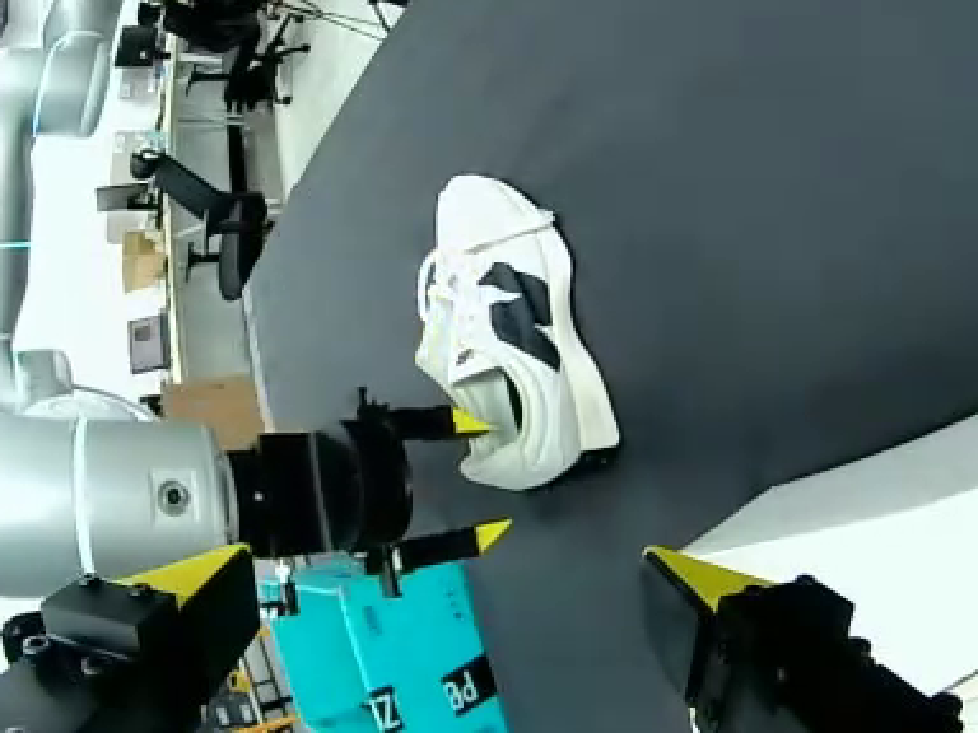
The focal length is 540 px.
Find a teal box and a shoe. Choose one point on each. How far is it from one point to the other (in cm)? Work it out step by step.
Teal box: at (393, 685), depth ≈ 50.2 cm
Shoe: at (500, 347), depth ≈ 39.7 cm
Gap across the image ≈ 37.8 cm
Depth gap = 50.2 − 39.7 = 10.5 cm
Distance = √(gap across the image² + depth gap²) = √(37.8² + 10.5²) = 39.2 cm
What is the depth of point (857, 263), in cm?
25.2
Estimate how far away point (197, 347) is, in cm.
315.5
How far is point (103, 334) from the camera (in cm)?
296.4
